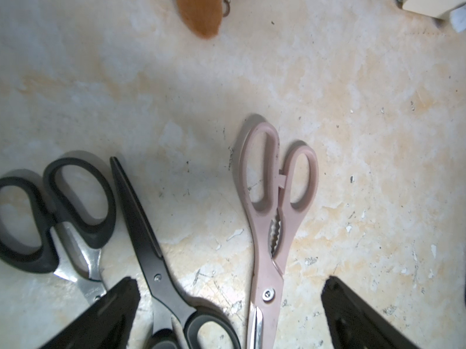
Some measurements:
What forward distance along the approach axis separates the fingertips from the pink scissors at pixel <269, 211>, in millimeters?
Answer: 61 mm
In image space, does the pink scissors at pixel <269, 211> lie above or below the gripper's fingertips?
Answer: above
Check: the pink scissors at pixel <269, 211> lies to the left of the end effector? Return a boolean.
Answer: false
